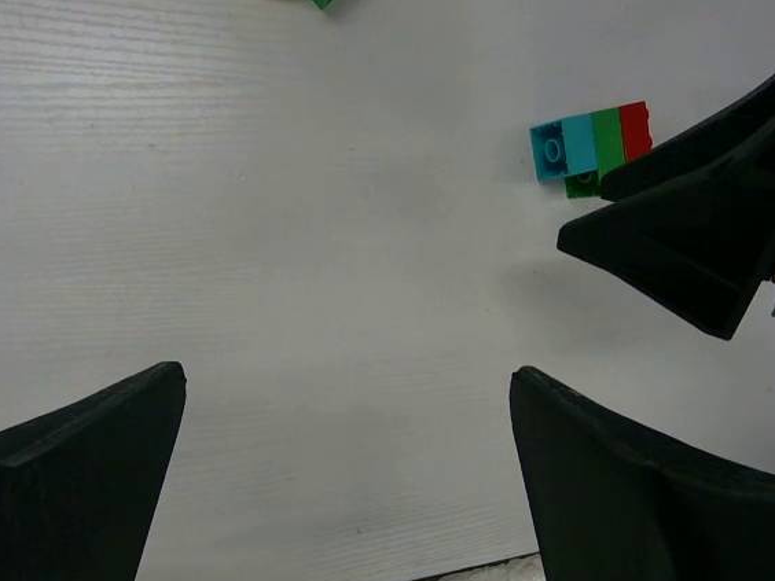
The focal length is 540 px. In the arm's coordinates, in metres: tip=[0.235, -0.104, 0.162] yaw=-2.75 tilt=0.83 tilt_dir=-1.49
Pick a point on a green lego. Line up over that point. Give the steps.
Green lego: at (608, 121)
Spot straight below the gripper: (267, 317)
Gap right in the image ≈ 0.184 m
Gap up in the image ≈ 0.109 m
Image right, in the arm's axes = (cos(yaw), sin(yaw)) = (cos(-2.75), sin(-2.75)) = (-0.924, -0.382)
Image up, in the arm's axes = (-sin(yaw), cos(yaw)) = (0.382, -0.924)
Move = gap right × image right + gap up × image up = 0.184 × (-0.924, -0.382) + 0.109 × (0.382, -0.924) = (-0.128, -0.171) m
New position = tip + move = (0.235, -0.104) + (-0.128, -0.171) = (0.107, -0.275) m
Distance to move = √((-0.128)² + (-0.171)²) = 0.214 m
Lined up to begin with (within 0.02 m)? 0.214 ≥ 0.02, so no
